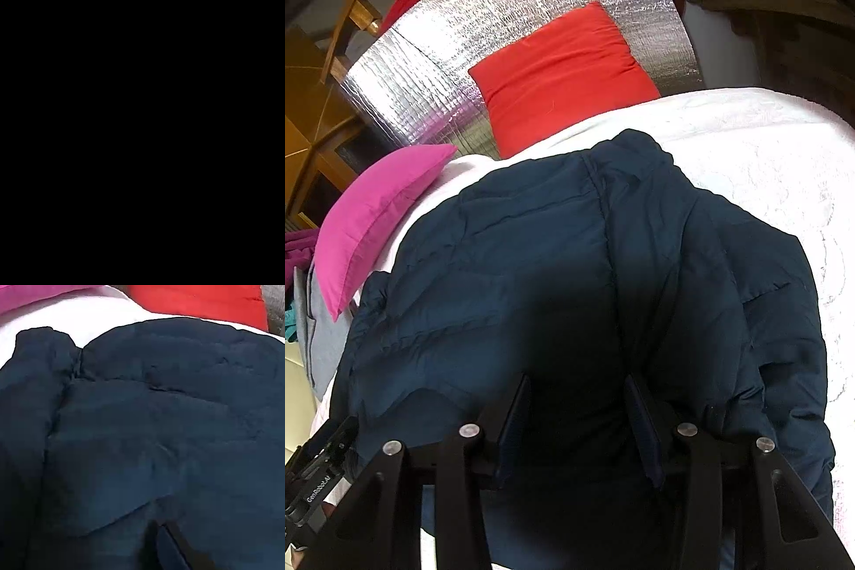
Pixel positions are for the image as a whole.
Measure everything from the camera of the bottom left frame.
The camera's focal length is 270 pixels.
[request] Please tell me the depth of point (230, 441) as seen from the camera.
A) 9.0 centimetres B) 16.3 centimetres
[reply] B
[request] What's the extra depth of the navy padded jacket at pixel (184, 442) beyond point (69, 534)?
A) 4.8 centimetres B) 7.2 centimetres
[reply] A
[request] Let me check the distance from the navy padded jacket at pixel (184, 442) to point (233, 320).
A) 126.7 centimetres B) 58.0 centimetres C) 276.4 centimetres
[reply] B
